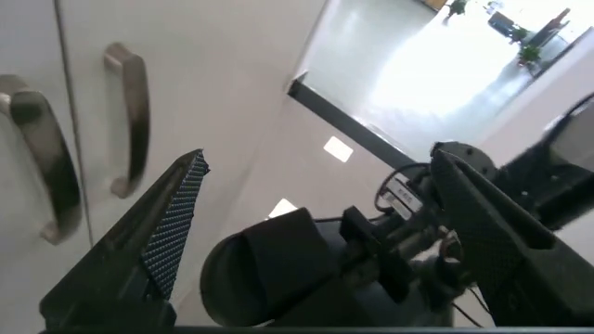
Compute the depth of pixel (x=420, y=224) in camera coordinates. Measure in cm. Pixel (x=420, y=224) sits about 30.9 cm away.
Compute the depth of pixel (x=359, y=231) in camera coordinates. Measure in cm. Pixel (x=359, y=231) sits about 33.9 cm away.
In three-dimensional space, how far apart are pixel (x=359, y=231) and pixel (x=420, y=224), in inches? Around 2.6 in.
